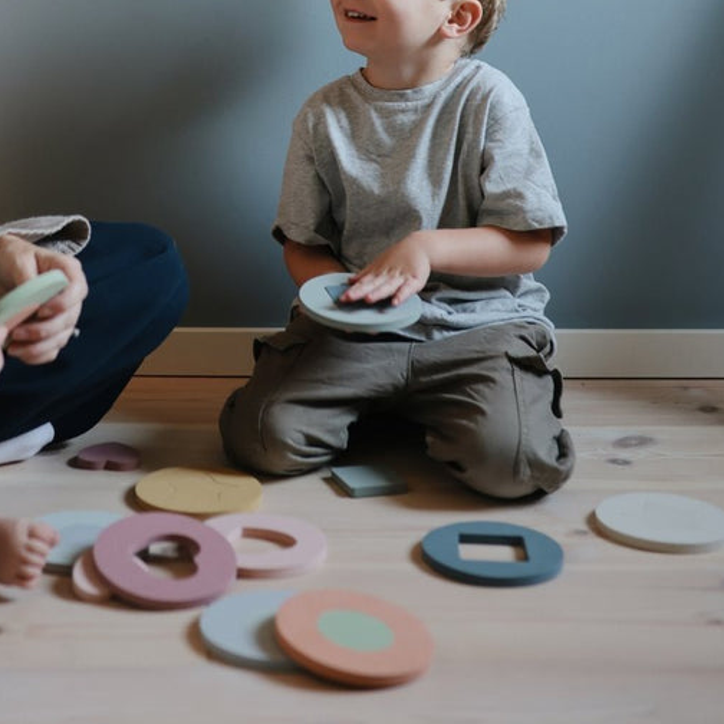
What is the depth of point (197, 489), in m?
1.419
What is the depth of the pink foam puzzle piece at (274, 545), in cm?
130.1
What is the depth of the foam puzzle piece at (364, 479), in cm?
145.4
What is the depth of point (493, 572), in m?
1.259
